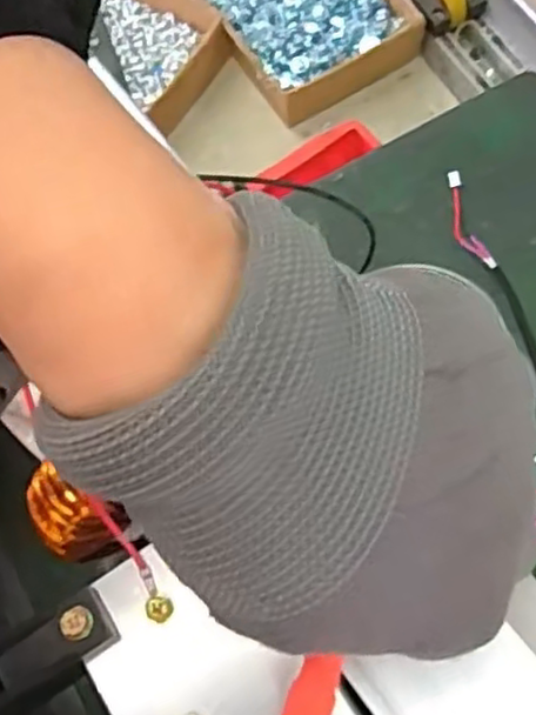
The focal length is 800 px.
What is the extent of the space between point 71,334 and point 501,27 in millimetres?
625

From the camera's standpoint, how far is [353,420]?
0.480ft

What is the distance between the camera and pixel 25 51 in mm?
138

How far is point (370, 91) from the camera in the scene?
27.26 inches

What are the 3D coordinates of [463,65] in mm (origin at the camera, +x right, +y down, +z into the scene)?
(169, -253, 664)

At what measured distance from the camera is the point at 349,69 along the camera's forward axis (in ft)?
2.103

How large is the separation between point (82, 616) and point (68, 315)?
0.170m

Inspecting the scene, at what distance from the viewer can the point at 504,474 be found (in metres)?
0.167

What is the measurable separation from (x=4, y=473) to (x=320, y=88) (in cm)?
38.6

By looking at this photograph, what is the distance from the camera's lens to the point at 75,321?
0.129 metres

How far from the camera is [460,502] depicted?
6.20 inches

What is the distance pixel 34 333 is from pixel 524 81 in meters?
0.529

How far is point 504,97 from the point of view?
1.842ft

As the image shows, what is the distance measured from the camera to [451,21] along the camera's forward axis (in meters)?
0.655

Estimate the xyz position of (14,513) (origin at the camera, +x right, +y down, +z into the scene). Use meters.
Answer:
(-0.138, 0.085, 0.462)

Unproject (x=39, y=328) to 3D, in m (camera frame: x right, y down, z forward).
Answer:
(-0.036, -0.005, 0.131)
